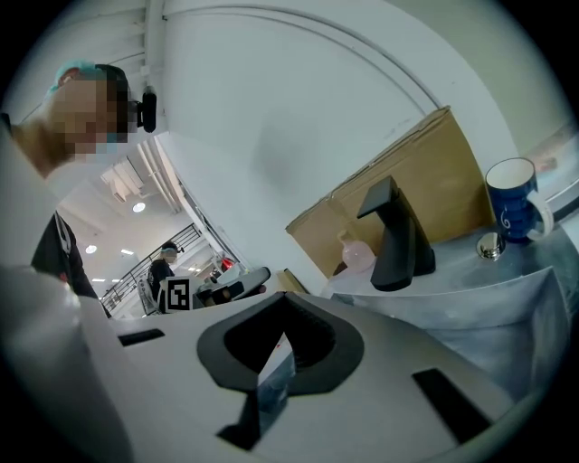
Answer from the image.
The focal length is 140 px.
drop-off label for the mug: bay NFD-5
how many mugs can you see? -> there's one mug.
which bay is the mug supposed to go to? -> bay NFD-5
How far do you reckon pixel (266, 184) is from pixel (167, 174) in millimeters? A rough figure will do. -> 5631
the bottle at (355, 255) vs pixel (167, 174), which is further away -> pixel (167, 174)
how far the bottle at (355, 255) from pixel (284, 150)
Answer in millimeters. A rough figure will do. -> 364
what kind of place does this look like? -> an indoor space with white walls
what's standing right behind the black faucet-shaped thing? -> a brown cardboard piece
